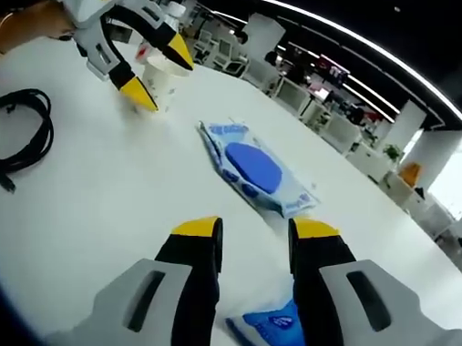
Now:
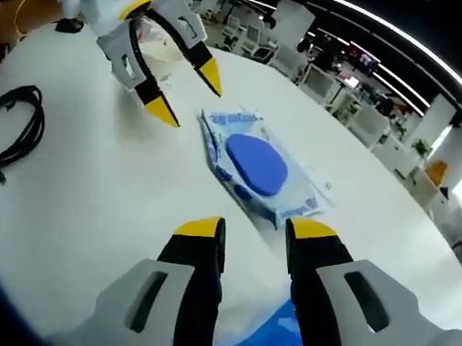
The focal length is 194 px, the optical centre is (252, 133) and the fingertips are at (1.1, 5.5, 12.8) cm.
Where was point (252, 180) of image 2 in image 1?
[254, 180]
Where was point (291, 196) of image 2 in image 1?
[288, 192]
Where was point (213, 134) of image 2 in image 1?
[214, 142]
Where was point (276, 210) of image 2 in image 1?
[281, 202]
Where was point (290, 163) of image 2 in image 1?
[282, 166]
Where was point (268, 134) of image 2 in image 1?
[259, 142]
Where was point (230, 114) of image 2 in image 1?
[225, 125]
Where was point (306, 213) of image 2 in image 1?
[302, 206]
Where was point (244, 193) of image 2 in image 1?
[251, 191]
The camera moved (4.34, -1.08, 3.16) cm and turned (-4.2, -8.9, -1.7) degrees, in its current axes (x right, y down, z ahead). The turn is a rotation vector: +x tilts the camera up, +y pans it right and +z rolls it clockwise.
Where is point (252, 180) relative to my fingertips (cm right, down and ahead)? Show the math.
Same point in image 1: (254, 180)
Lens distortion: small
Corrected for the turn = (254, 180) rotated by (4.2, 8.9, 1.7) degrees = (283, 166)
Disparity in x = 283 − 252 = 31 px
Pixels from centre = 283 − 252 = 31 px
Depth = (focal length × move right − pixels from centre × move ahead) / disparity = (194 × 4.34 − 31 × 3.16) / 31 = (841.96 − 97.96) / 31 = 744 / 31 = 24.0 cm
Right of the camera ≈ 0.1 cm
Down from the camera ≈ 6.0 cm
From the fingertips = (right, down, depth) − fingertips = (0.1, 6.0, 24.0) − (1.1, 5.5, 12.8) = (-1.0, 0.5, 11.2) cm
Is that point where the fingertips would close? no
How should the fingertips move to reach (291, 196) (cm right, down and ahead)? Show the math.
Same point in image 1: (288, 192)
Lens distortion: small
Corrected for the turn = (288, 192) rotated by (4.2, 8.9, 1.7) degrees = (318, 180)
Disparity in x = 318 − 291 = 27 px
Pixels from centre = 318 − 252 = 66 px
Depth = (focal length × move right − pixels from centre × move ahead) / disparity = (194 × 4.34 − 66 × 3.16) / 27 = (841.96 − 208.56) / 27 = 633.4 / 27 = 23.5 cm
Right of the camera ≈ 4.9 cm
Down from the camera ≈ 8.0 cm
From the fingertips = (right, down, depth) − fingertips = (4.9, 8.0, 23.5) − (1.1, 5.5, 12.8) = (3.8, 2.5, 10.7) cm
Is that point where the fingertips would close? no
